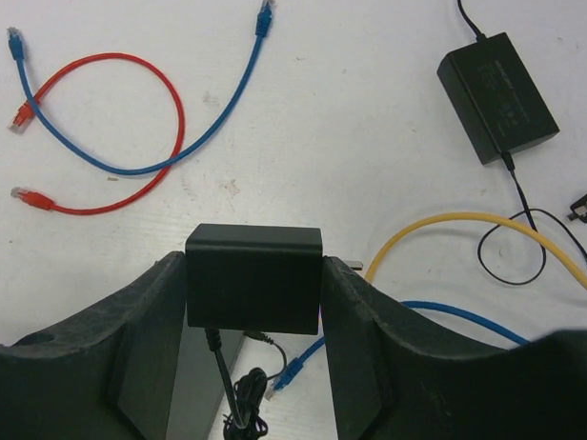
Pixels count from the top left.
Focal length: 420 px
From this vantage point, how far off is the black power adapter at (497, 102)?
The depth is 364 millimeters.
